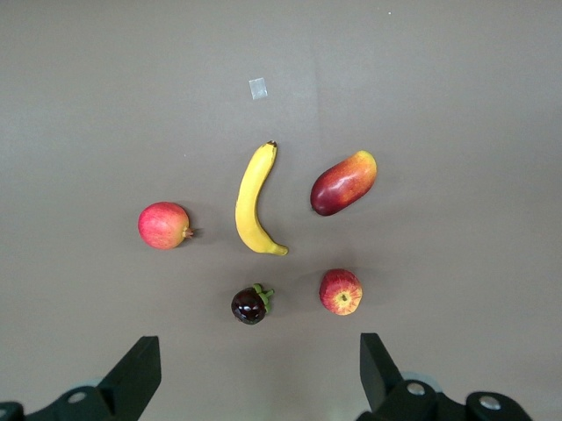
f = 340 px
**Question:** Position of the banana w.r.t. the fingertips, camera axes x forward, y right, z up, in centimeters.
**Answer:** (38.8, -4.0, 2.9)

**Question:** Please determine the vector pointing from the gripper's fingertips to the apple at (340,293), with components in centimeters along the camera axes (x forward, y right, z up).
**Answer:** (37.3, 9.9, -6.3)

